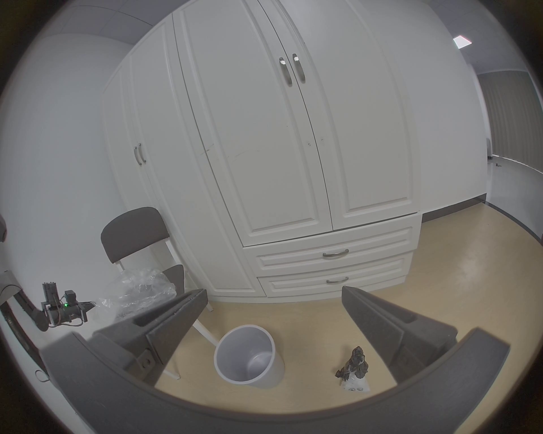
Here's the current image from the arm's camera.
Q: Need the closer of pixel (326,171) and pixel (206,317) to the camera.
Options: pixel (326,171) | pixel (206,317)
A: pixel (326,171)
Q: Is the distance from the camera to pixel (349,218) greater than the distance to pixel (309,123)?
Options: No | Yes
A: Yes
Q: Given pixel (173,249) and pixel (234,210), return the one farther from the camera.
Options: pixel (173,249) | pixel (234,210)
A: pixel (173,249)
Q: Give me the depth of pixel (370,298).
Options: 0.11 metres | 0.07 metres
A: 0.07 metres
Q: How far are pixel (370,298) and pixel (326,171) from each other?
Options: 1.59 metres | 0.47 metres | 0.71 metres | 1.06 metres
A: 0.47 metres
